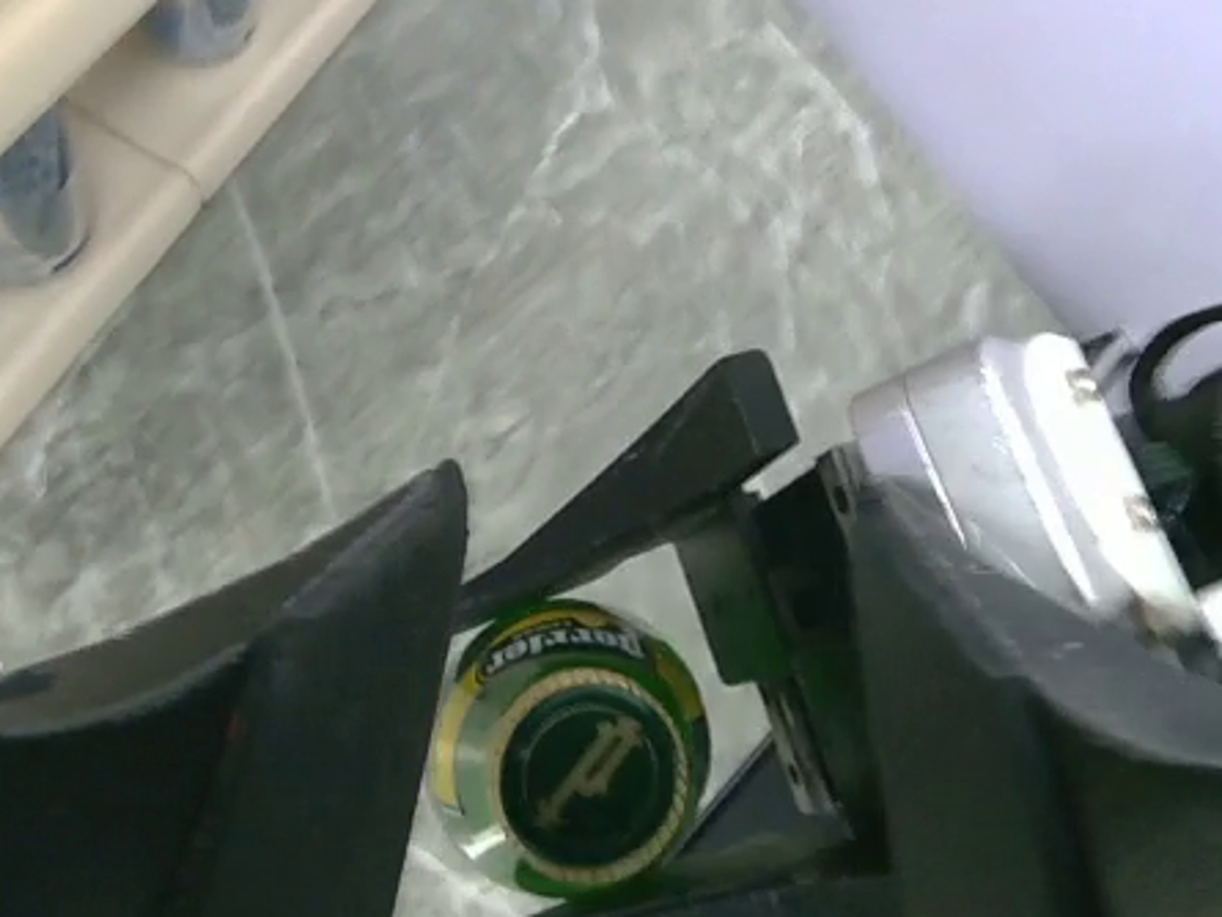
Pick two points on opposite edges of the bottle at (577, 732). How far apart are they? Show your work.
Actual size ≈ 5.8 cm
Endpoints: (529, 889), (614, 614)
Size in the image = √((614 - 529)² + (889 - 614)²) = 288 px
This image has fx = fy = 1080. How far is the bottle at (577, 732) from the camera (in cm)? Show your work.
Depth = focal length × actual size / size in the image = 1080 × 5.8 / 288 = 21.8 cm
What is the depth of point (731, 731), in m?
0.540
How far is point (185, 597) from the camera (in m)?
0.451
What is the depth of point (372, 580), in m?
0.107
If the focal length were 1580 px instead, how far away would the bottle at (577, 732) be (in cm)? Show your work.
Depth = focal length × actual size / size in the image = 1580 × 5.8 / 288 = 31.8 cm
